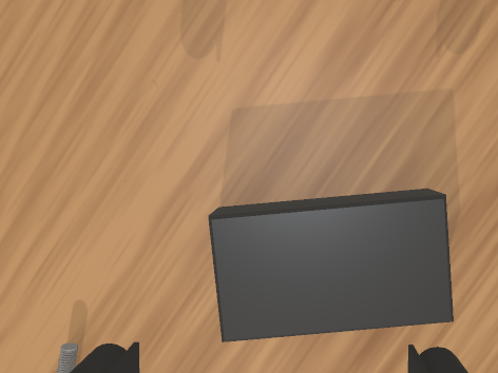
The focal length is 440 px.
The planar move that aligns the end effector with the block at (331,264) is 17 mm to the right and 19 mm up.
To grasp the point at (115,171), the jaws have to slide left.
For the fingertips to be even with the block at (331,264), the arm must advance 33 mm.
The lateral move that lines the hand up with the point at (202,202) is 30 mm to the left.
The range from the camera to the point at (115,171) is 165 mm.
